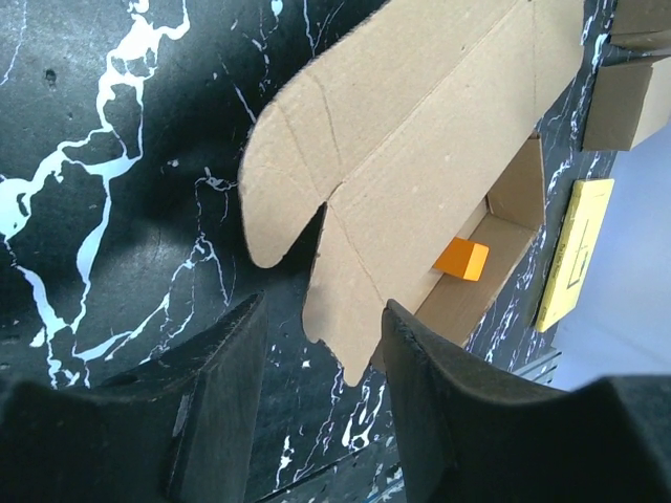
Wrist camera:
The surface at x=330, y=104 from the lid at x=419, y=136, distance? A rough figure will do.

roughly 59 millimeters

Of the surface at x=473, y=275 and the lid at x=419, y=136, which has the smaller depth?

the lid at x=419, y=136

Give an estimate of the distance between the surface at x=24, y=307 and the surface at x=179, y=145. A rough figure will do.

roughly 82 millimeters

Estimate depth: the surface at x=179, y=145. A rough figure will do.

roughly 166 millimeters

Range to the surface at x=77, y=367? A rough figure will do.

roughly 164 millimeters

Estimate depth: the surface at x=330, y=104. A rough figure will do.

roughly 135 millimeters

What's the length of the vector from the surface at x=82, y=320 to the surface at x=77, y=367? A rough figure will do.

roughly 21 millimeters

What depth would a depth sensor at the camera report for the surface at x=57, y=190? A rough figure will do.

roughly 141 millimeters

